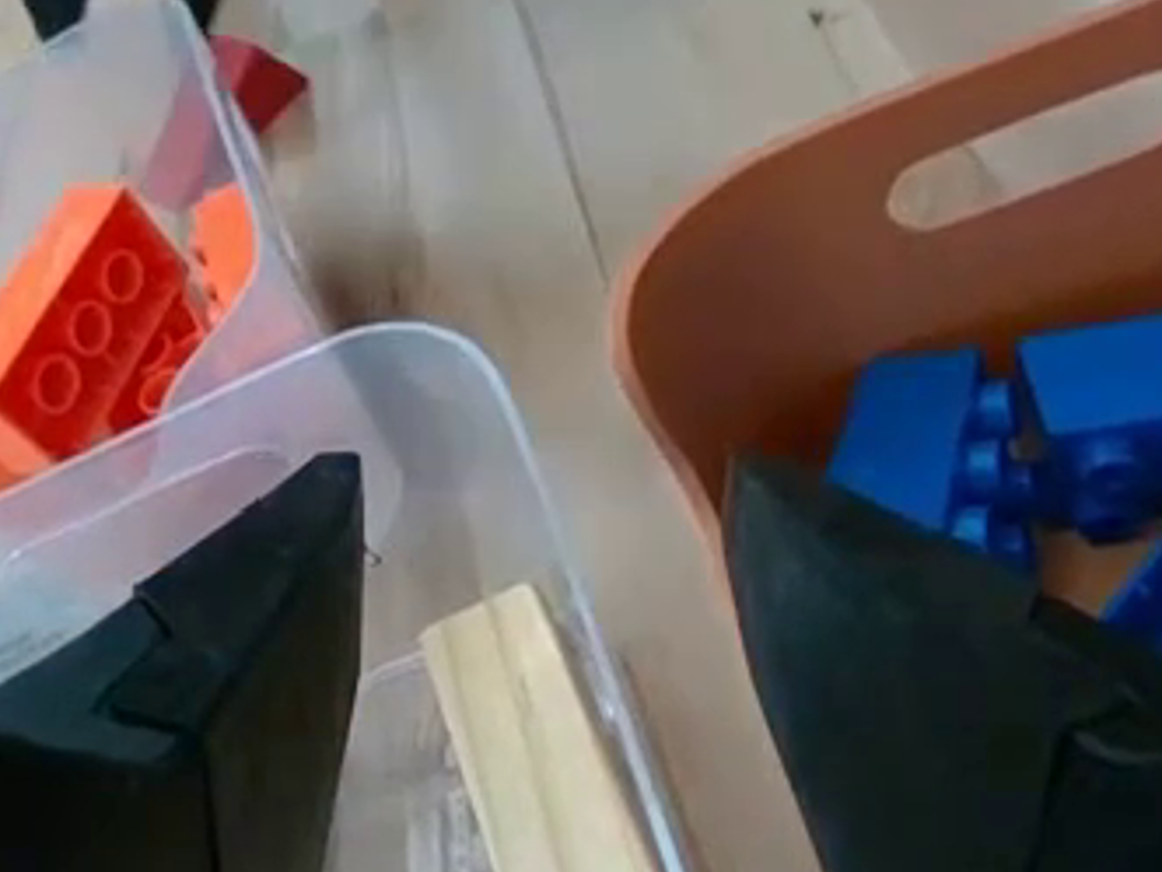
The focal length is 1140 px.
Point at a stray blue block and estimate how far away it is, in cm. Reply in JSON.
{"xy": [922, 457], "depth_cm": 17.6}
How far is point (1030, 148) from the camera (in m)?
0.251
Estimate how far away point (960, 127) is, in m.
0.170
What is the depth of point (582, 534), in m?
0.233
